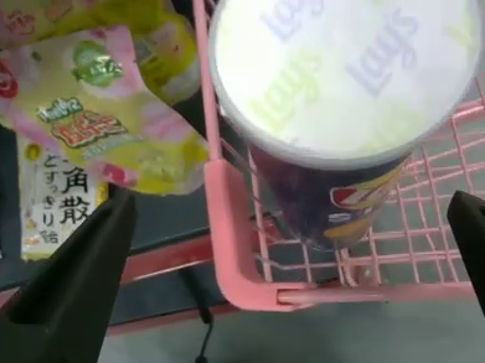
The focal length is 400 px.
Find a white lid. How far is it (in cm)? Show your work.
Pixel: (341, 69)
Endpoints: (215, 82), (469, 82)
Apparent size = 469 - 215 = 254 px
Actual size: about 6.0 cm
Distance from the camera = focal length * actual size / apparent size = 400 * 6.0 / 254 = 9.4 cm
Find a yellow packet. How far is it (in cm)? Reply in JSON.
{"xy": [14, 20], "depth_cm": 35.1}
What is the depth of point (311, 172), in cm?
10.0
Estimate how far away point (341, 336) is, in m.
0.876
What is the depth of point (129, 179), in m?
0.423
